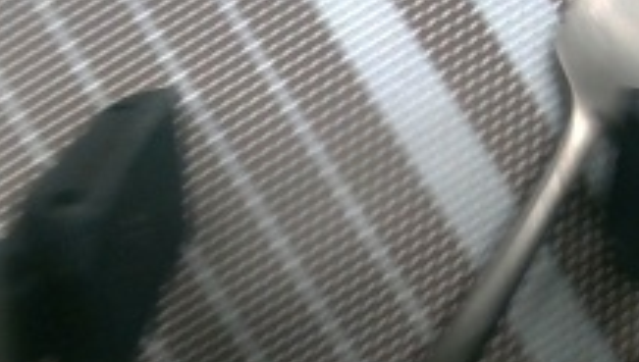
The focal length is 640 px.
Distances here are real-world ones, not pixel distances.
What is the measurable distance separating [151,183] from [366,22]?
0.152 feet

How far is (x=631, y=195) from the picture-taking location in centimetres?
8.9

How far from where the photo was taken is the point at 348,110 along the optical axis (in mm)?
107

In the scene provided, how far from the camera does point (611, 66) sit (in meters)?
0.104

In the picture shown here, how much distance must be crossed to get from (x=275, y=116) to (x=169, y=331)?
39 millimetres

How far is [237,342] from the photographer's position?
0.344 ft

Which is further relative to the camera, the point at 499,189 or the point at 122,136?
the point at 499,189

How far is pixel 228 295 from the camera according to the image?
0.105m

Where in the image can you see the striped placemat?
(292, 30)

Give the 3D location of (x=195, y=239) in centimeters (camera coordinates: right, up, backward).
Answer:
(-2.0, -1.0, -10.6)

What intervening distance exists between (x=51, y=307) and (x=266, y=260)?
0.040m

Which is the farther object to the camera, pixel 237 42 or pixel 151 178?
pixel 237 42

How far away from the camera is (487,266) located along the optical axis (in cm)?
10.3

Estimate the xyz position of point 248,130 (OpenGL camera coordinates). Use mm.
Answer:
(-12, 8, -107)

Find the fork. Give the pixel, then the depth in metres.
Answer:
(637,30), 0.105 metres

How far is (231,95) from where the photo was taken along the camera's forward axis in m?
0.108

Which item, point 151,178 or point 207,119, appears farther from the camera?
point 207,119

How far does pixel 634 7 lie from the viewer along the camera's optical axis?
0.345 ft

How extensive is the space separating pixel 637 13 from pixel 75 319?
0.320ft
